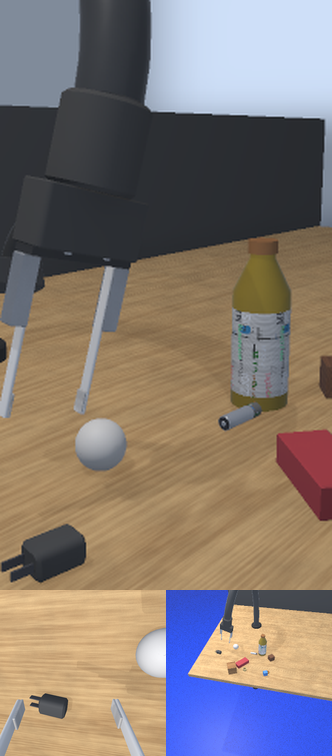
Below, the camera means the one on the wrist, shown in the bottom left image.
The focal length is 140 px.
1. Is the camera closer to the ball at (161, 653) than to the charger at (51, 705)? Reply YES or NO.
YES
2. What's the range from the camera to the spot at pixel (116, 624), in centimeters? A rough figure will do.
14 cm
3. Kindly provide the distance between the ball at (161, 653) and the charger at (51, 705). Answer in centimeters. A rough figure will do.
13 cm
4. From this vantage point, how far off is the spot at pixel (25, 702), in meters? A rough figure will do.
0.21 m
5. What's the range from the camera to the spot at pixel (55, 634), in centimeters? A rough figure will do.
15 cm
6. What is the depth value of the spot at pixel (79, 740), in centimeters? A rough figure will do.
22 cm
